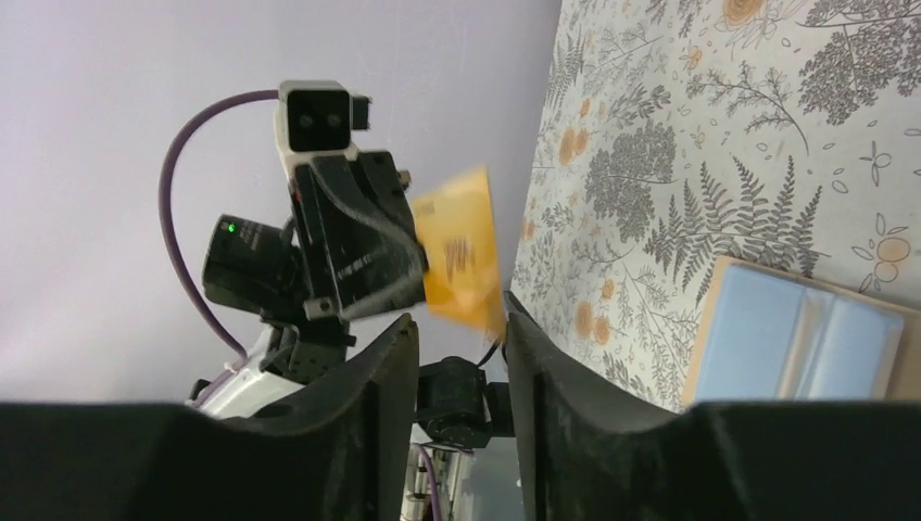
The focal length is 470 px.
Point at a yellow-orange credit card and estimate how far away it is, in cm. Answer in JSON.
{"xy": [452, 212], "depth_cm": 20.0}
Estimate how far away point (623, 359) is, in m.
0.40
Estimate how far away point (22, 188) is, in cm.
65.7
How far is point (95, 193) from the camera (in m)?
0.68
